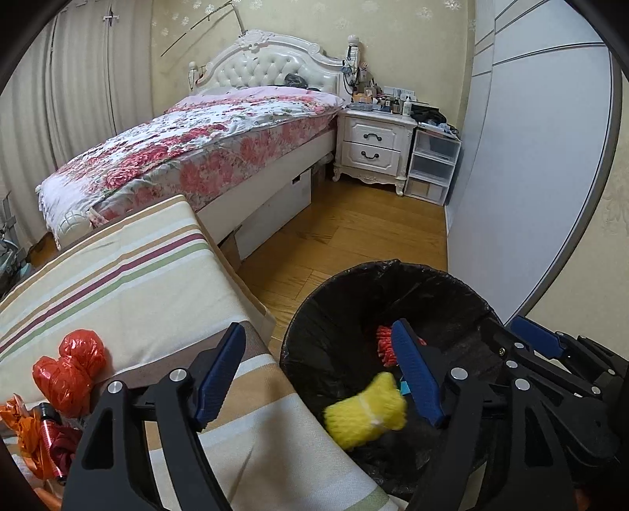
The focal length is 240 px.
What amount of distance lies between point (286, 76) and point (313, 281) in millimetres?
1767

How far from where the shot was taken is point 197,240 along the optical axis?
22.4cm

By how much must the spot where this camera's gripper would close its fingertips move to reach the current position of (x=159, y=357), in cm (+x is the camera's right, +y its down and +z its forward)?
(-11.0, 3.0, 0.2)

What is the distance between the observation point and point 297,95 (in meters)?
1.246

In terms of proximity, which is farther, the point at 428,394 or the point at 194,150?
the point at 194,150

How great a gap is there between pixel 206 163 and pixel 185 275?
0.600m

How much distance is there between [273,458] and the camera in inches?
3.75

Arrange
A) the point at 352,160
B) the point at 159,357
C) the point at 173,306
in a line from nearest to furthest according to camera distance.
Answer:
1. the point at 159,357
2. the point at 173,306
3. the point at 352,160

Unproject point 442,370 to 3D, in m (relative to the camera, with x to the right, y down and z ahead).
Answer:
(0.047, 0.040, 0.076)

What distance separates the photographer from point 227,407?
11.5 centimetres

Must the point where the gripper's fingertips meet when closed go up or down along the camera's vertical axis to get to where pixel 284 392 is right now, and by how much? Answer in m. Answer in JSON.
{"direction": "down", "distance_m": 0.040}

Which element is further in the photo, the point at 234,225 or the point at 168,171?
the point at 234,225

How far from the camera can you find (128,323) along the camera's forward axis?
14.9 centimetres

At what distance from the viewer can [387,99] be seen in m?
1.461

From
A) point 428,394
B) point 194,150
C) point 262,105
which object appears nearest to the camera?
point 428,394

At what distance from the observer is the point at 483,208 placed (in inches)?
29.33

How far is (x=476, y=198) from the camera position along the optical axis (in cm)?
86.2

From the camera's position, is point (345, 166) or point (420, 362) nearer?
point (420, 362)

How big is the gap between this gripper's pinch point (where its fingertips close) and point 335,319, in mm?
160

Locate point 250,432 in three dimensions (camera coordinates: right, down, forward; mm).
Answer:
(-37, 93, 105)

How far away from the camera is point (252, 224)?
41.83 inches

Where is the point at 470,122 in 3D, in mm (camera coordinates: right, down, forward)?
(961, -895, 1095)

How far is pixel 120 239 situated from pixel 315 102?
4.357 ft

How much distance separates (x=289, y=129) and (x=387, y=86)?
115.5 centimetres

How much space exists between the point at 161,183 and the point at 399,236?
116.5 centimetres

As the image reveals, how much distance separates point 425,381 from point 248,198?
959 mm

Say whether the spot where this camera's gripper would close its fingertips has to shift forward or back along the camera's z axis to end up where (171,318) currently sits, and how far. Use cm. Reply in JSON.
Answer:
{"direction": "forward", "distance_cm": 2.6}
